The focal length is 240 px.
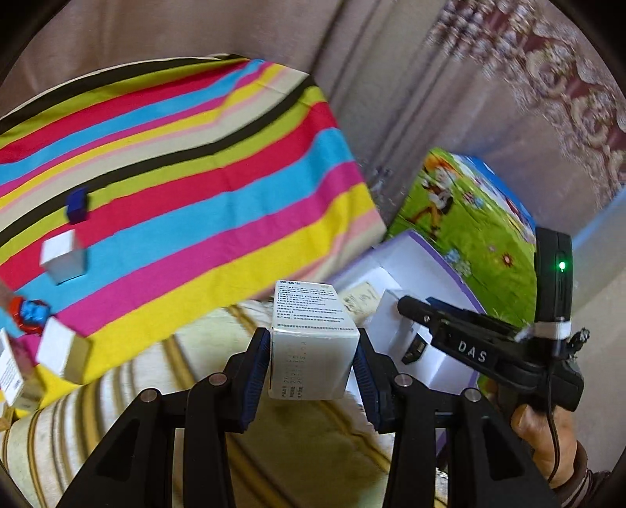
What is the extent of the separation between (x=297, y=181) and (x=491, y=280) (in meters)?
0.579

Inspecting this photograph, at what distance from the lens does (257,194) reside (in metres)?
0.320

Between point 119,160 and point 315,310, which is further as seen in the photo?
point 119,160

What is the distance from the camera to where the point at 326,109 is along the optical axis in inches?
13.97

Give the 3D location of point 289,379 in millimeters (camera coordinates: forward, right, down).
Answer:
(105, -9, 51)

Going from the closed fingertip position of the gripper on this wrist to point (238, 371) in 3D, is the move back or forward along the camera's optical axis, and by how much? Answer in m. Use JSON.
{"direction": "back", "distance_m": 0.050}

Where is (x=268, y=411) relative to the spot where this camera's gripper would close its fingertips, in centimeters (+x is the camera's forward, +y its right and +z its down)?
(-1.1, -2.3, 4.6)

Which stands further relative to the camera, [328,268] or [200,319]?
[328,268]

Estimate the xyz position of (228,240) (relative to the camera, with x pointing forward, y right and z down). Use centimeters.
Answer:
(26.6, -9.2, -3.5)

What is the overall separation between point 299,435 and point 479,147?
1.244 metres

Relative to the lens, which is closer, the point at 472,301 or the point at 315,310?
the point at 315,310

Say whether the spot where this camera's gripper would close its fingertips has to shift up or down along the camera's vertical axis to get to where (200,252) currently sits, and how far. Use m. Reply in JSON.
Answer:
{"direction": "up", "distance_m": 0.054}

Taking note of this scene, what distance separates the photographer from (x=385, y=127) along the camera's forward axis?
2.824 feet

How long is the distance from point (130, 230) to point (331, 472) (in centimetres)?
30.2

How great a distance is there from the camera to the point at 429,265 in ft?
1.347

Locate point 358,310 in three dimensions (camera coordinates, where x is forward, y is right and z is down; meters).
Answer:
(0.340, 0.072, 0.057)

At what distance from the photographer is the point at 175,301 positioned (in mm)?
205

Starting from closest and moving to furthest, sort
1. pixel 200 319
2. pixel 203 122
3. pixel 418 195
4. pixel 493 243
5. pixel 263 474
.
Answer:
pixel 263 474 → pixel 200 319 → pixel 203 122 → pixel 493 243 → pixel 418 195

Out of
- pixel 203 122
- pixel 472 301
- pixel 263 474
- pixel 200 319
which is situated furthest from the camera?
pixel 203 122

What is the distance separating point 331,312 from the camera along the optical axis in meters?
0.118

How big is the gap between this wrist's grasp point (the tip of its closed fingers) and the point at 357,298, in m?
0.234

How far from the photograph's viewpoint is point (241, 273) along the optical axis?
248mm

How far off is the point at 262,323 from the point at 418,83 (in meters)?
1.014

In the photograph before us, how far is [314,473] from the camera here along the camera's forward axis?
0.309 feet

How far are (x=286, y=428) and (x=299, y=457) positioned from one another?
1.9cm

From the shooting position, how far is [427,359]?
1.291 ft

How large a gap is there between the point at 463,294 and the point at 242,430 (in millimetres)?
440
